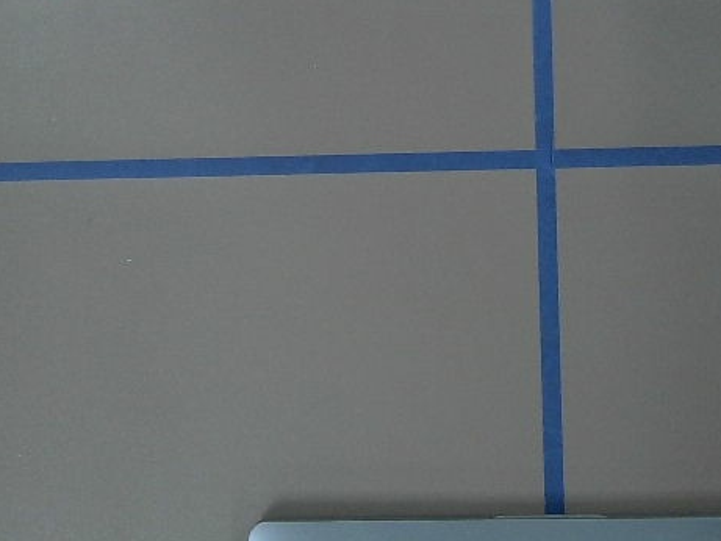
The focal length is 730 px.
By my estimate, pixel (577, 374) is thirty-eight centimetres from the camera.
The direct distance between pixel (129, 211) and pixel (577, 374) works out to twenty-six centimetres.
Pixel (332, 516) is at a depth of thirty-nine centimetres.
The depth at pixel (129, 211) is forty centimetres.
The z-distance from the camera to pixel (116, 433) is forty centimetres.
The z-distance from the camera to pixel (44, 238) is forty centimetres.
